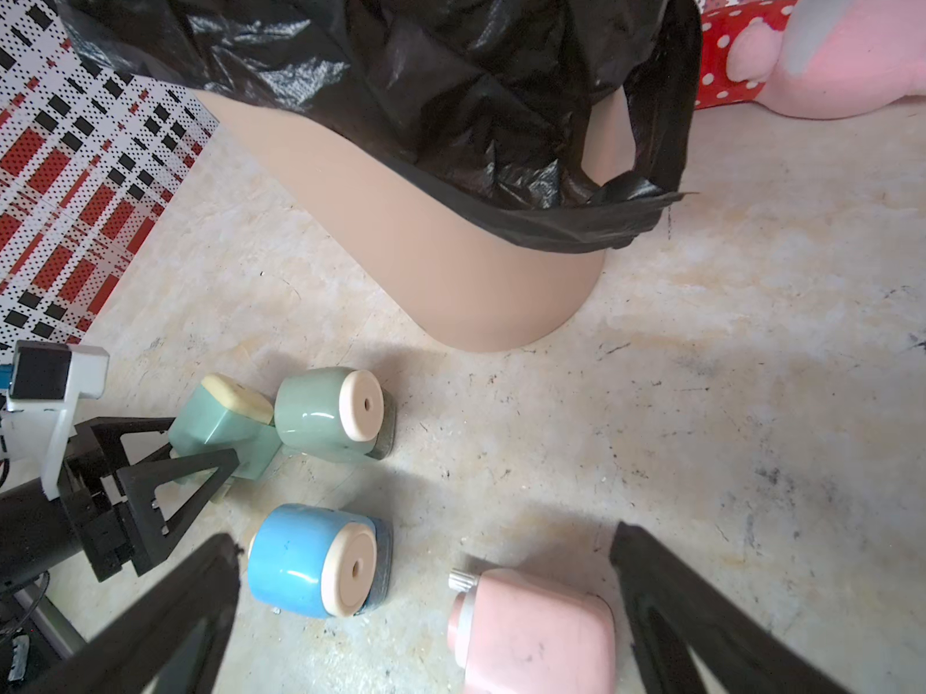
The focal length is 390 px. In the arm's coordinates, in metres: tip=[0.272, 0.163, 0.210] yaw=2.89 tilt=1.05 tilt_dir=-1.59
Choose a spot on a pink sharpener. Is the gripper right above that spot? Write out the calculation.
Pink sharpener: pixel (531, 631)
Spot straight below the gripper: (516, 580)
Gap right in the image ≈ 0.005 m
Gap up in the image ≈ -0.019 m
Image right, in the arm's axes = (cos(yaw), sin(yaw)) = (cos(2.89), sin(2.89)) = (-0.969, 0.249)
Image up, in the arm's axes = (-sin(yaw), cos(yaw)) = (-0.249, -0.969)
Move = gap right × image right + gap up × image up = 0.005 × (-0.969, 0.249) + (-0.019) × (-0.249, -0.969) = (0.000, 0.020) m
Goal = tip + move = (0.272, 0.163) + (0.000, 0.020) = (0.272, 0.183) m
Distance to move = √(0.000² + 0.020²) = 0.02000 m
Lined up (within 0.02 m)? 0.02000 ≥ 0.02, so no
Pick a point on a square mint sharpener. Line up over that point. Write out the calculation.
Square mint sharpener: pixel (218, 419)
Spot straight below the gripper: (516, 580)
Gap right in the image ≈ -0.229 m
Gap up in the image ≈ 0.105 m
Image right, in the arm's axes = (cos(yaw), sin(yaw)) = (cos(2.89), sin(2.89)) = (-0.969, 0.249)
Image up, in the arm's axes = (-sin(yaw), cos(yaw)) = (-0.249, -0.969)
Move = gap right × image right + gap up × image up = -0.229 × (-0.969, 0.249) + 0.105 × (-0.249, -0.969) = (0.196, -0.159) m
Goal = tip + move = (0.272, 0.163) + (0.196, -0.159) = (0.468, 0.004) m
Distance to move = √(0.196² + (-0.159)²) = 0.252 m
Already lined up (within 0.02 m)? 0.252 ≥ 0.02, so no
